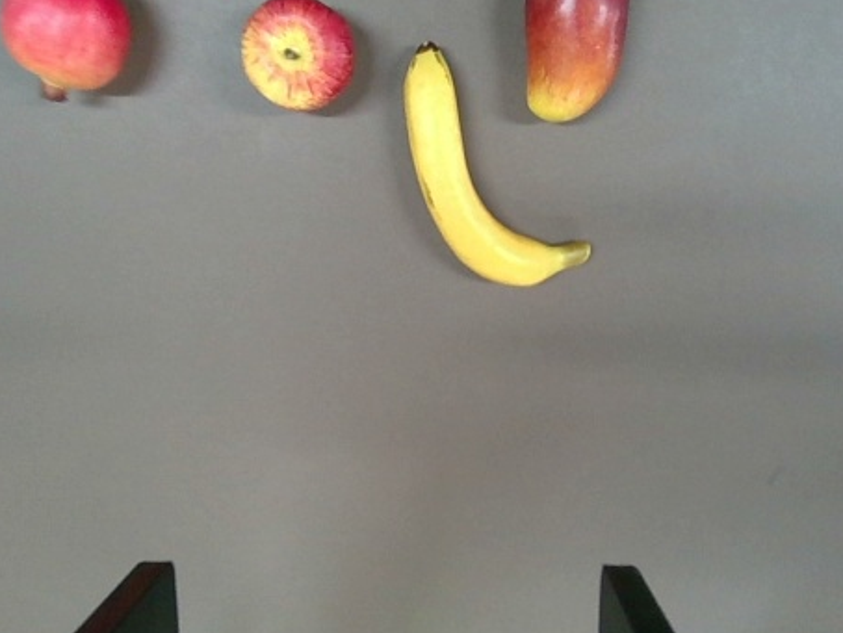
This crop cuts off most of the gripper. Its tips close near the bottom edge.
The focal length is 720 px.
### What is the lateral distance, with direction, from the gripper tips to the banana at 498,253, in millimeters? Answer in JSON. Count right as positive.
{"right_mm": 56}

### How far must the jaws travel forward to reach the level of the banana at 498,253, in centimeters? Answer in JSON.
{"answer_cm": 35.7}

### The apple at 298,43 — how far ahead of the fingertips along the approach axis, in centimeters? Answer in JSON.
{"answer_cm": 30.5}

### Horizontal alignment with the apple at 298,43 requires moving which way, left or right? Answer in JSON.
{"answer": "left"}

